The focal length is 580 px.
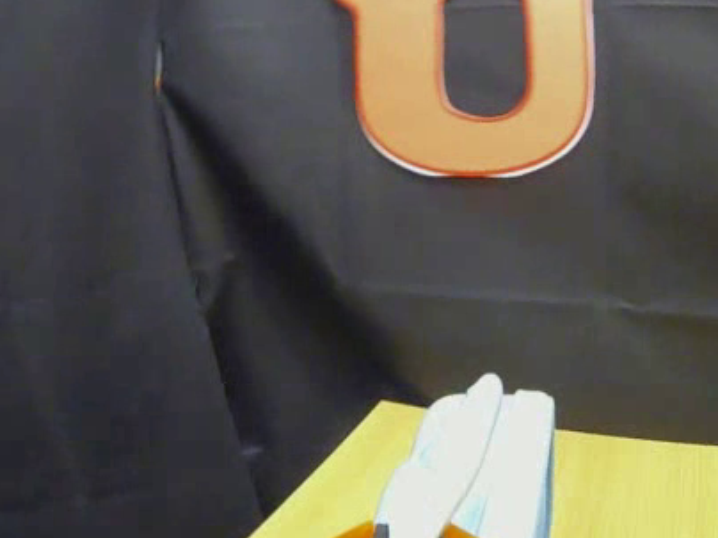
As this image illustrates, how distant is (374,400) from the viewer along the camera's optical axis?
0.767 m

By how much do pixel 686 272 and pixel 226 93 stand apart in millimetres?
615

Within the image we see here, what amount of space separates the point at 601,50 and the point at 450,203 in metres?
0.256

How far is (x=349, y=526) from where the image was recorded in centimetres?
49.1

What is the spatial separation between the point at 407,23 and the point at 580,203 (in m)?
0.306

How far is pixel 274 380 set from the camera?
81.9 centimetres

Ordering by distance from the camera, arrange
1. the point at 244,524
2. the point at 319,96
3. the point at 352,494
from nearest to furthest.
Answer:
1. the point at 352,494
2. the point at 319,96
3. the point at 244,524

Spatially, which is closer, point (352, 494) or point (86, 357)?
point (352, 494)

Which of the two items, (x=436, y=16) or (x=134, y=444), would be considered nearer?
(x=436, y=16)

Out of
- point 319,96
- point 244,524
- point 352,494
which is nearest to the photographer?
point 352,494

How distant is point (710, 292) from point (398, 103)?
41.9cm

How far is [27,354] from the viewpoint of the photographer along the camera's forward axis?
2.258ft

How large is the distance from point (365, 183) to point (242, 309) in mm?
284

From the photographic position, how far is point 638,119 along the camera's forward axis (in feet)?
1.670

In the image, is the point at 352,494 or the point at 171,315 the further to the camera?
the point at 171,315

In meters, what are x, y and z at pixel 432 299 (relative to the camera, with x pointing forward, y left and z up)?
(0.663, -0.086, -0.040)

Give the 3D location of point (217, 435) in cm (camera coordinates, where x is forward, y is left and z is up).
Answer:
(80.8, 21.8, -28.3)

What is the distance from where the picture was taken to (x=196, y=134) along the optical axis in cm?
75.6

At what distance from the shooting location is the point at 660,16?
470mm

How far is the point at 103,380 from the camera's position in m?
0.737

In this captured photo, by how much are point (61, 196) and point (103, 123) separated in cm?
12.6

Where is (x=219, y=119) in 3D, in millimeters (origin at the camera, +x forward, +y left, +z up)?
(726, 190, 227)

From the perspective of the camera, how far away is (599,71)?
1.698 feet
